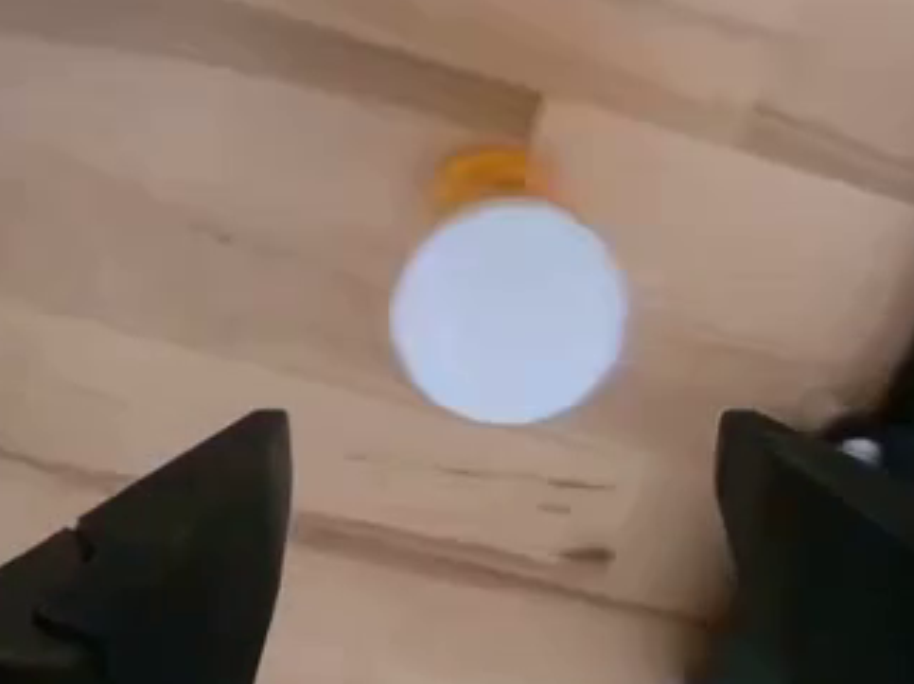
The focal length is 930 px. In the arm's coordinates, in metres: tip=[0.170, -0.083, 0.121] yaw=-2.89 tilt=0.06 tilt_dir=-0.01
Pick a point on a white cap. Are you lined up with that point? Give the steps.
White cap: pixel (506, 305)
Spot straight below the gripper: (503, 260)
Gap right in the picture ≈ 0.001 m
Gap up in the picture ≈ -0.009 m
Picture right, in the arm's axes = (cos(yaw), sin(yaw)) = (cos(-2.89), sin(-2.89)) = (-0.969, -0.249)
Picture up, in the arm's axes = (-sin(yaw), cos(yaw)) = (0.249, -0.969)
Move = gap right × picture right + gap up × picture up = 0.001 × (-0.969, -0.249) + (-0.009) × (0.249, -0.969) = (-0.003, 0.008) m
New position = tip + move = (0.170, -0.083) + (-0.003, 0.008) = (0.167, -0.075) m
Distance to move = √((-0.003)² + 0.008²) = 0.009 m
Lined up (within 0.02 m)? 0.009 < 0.02, so yes
